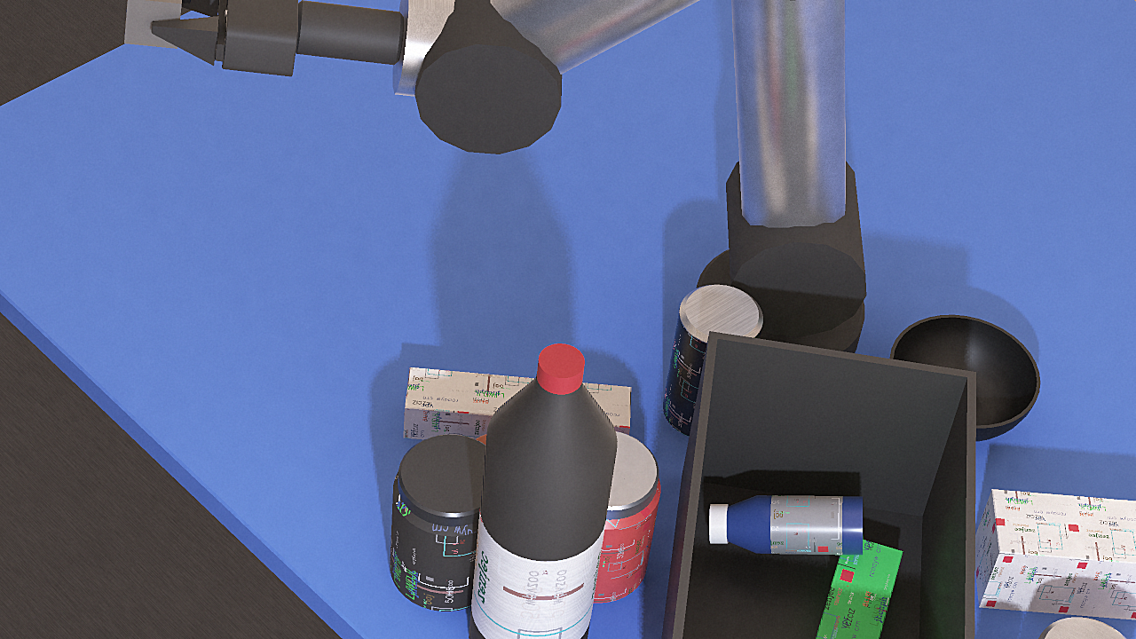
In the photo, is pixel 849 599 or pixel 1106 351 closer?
pixel 849 599

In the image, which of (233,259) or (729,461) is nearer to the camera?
(729,461)

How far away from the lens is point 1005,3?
2234 millimetres

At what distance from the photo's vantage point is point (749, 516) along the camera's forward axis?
1.672m

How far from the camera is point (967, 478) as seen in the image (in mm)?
1581

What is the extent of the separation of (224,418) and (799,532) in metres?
0.470

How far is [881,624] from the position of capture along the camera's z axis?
1648 mm

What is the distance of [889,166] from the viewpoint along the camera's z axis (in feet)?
6.737

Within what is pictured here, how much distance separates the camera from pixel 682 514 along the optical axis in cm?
162.3

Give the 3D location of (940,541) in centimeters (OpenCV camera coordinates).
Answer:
(27.7, 16.5, 165.7)

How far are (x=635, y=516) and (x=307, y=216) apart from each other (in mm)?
485

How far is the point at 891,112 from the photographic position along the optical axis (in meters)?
2.105

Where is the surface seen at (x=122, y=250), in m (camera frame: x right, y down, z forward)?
(-0.380, -0.059, 1.899)

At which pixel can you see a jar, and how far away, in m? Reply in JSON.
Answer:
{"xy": [437, 521], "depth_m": 1.592}

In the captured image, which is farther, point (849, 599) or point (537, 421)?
point (849, 599)

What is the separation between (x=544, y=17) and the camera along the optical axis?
163.5 cm

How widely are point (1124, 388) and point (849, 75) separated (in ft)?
1.423

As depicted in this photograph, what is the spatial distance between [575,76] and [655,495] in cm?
59.1
